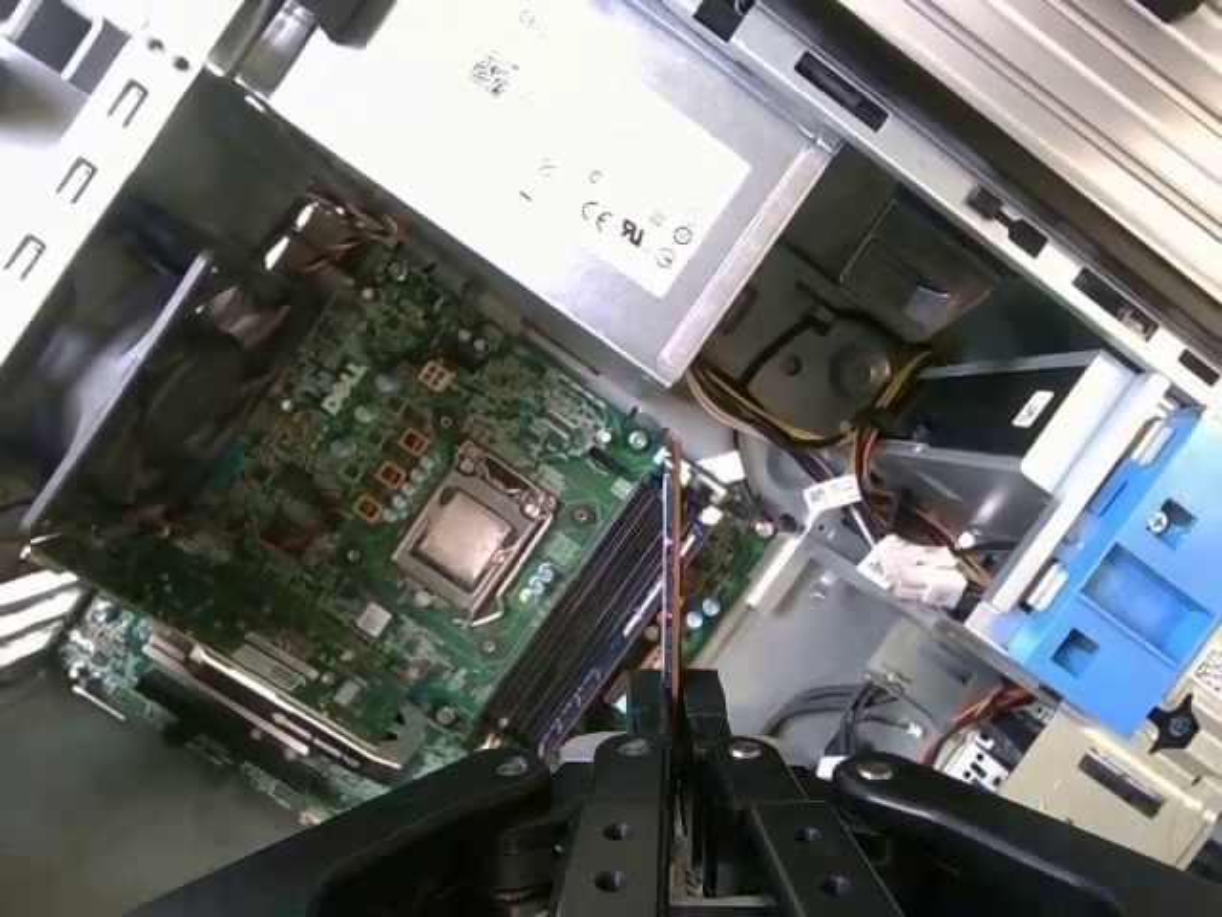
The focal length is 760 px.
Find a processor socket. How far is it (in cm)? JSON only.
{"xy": [485, 516], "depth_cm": 34.4}
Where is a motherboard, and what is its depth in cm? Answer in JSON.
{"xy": [409, 574], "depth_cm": 34.6}
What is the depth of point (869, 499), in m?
0.335
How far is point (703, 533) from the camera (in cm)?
33.6
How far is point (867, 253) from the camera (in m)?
0.208
